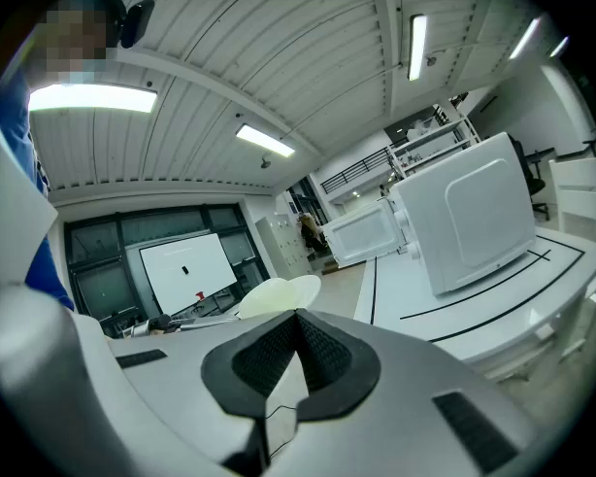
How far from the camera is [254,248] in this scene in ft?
11.532

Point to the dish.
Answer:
(276, 295)

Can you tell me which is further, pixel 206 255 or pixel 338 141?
pixel 338 141

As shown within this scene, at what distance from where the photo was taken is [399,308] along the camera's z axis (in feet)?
0.898

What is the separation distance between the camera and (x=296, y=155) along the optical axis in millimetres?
3134

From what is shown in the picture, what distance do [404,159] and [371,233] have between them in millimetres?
2835

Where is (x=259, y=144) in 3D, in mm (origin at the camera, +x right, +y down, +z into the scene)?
(-585, -1430, 1944)

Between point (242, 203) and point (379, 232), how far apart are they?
350.8 cm

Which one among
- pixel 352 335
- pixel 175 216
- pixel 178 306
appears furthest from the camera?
pixel 175 216

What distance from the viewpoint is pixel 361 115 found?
231.0 cm

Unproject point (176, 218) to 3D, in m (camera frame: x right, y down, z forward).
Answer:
(-2.513, -0.420, 2.480)

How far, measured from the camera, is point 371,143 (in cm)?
374.2

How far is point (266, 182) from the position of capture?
3848 mm

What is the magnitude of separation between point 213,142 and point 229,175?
1053 mm

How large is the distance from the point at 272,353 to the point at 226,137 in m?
2.663

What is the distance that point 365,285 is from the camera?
47.0cm

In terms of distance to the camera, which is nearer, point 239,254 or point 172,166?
point 172,166

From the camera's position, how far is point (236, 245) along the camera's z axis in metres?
3.242
